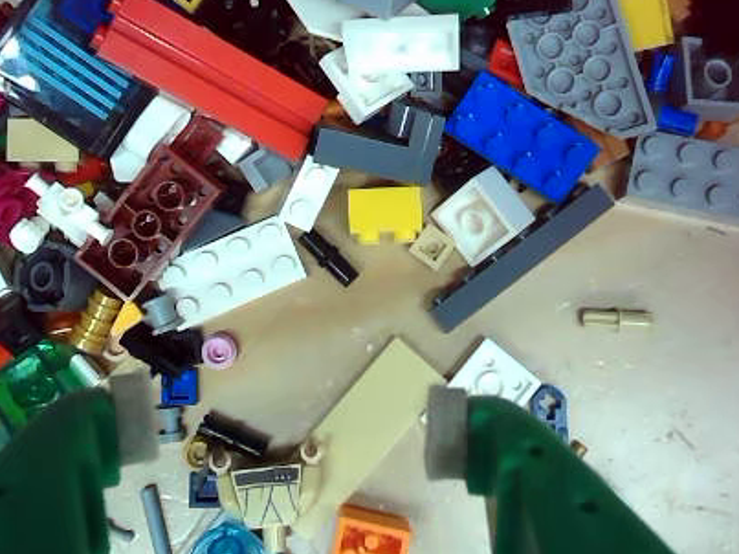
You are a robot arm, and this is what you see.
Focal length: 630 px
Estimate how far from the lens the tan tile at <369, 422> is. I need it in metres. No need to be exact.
It's 0.24 m away.
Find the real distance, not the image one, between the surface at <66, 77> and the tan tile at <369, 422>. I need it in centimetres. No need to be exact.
~16 cm
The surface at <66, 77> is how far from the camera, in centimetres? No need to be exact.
20 cm from the camera.
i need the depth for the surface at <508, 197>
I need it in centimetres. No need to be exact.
Roughly 22 cm.
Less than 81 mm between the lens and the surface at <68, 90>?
no
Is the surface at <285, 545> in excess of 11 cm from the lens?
yes
